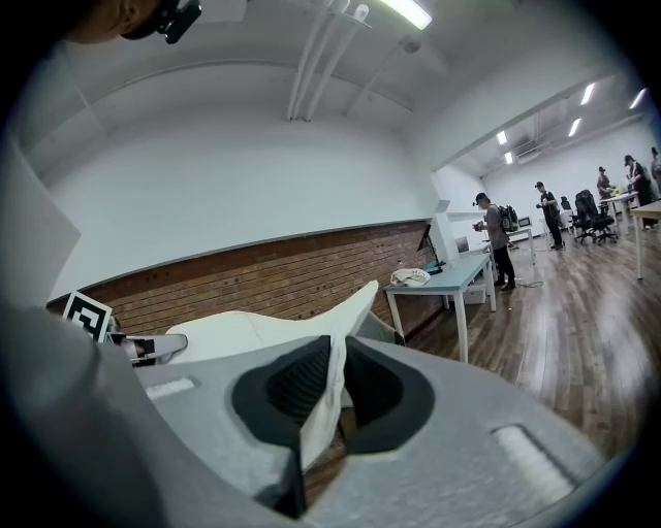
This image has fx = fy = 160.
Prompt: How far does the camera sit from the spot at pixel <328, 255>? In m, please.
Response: roughly 1.41 m

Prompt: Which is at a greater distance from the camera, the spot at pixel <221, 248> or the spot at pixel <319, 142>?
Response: the spot at pixel <319, 142>

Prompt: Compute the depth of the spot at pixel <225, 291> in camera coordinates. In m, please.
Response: roughly 1.01 m

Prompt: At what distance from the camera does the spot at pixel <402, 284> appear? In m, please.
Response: roughly 1.42 m

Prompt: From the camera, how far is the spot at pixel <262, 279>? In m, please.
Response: roughly 1.14 m

